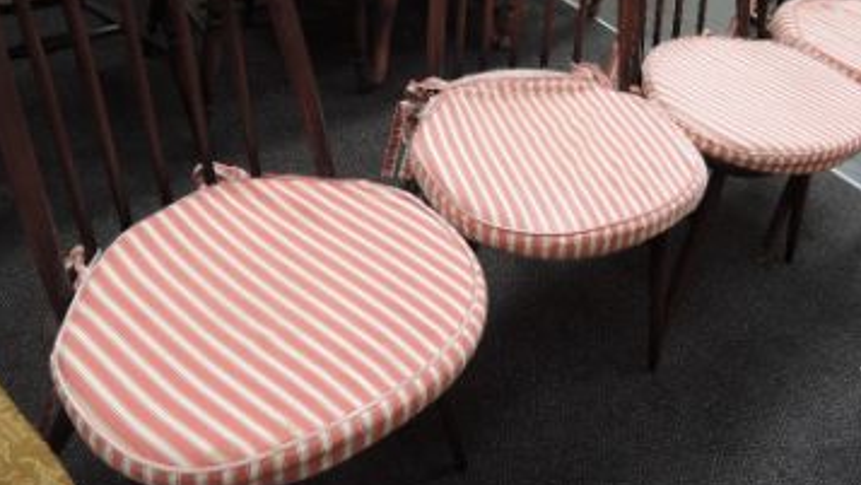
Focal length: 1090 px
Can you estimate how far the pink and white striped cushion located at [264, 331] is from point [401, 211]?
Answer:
roughly 21 centimetres
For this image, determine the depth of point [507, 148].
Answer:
roughly 124 centimetres
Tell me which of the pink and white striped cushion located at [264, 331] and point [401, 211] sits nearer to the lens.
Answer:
the pink and white striped cushion located at [264, 331]
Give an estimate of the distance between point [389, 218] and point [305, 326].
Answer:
roughly 17 centimetres
